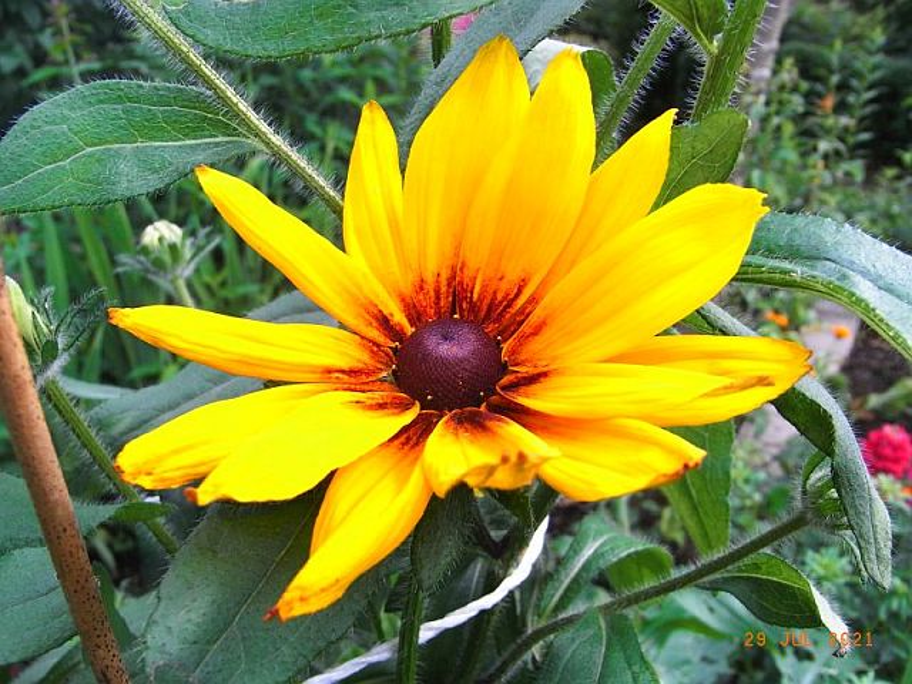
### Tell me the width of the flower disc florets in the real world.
1.8 cm.

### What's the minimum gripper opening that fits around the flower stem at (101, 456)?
0.3 cm.

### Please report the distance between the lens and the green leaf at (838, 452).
24.6 cm.

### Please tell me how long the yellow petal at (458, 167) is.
4.6 cm.

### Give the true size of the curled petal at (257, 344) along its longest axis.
4.4 cm.

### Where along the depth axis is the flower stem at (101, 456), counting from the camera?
30.9 cm.

